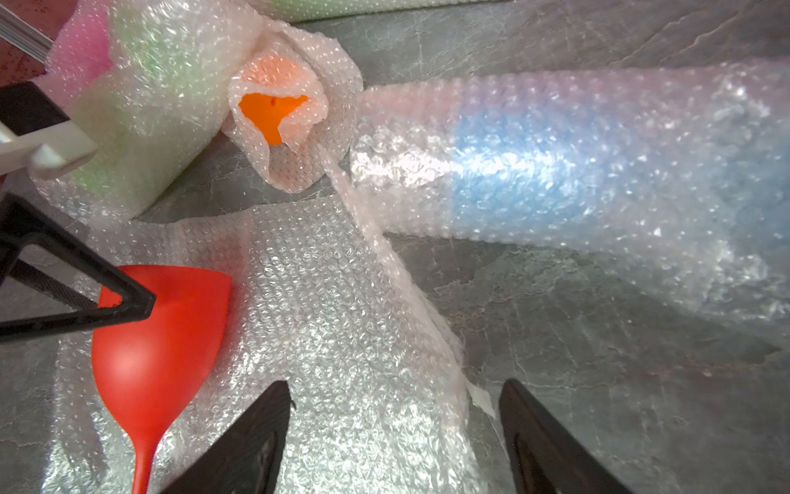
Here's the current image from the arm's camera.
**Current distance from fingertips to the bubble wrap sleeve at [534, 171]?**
approx. 4.5 in

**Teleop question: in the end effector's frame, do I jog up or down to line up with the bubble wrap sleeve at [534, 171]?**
up

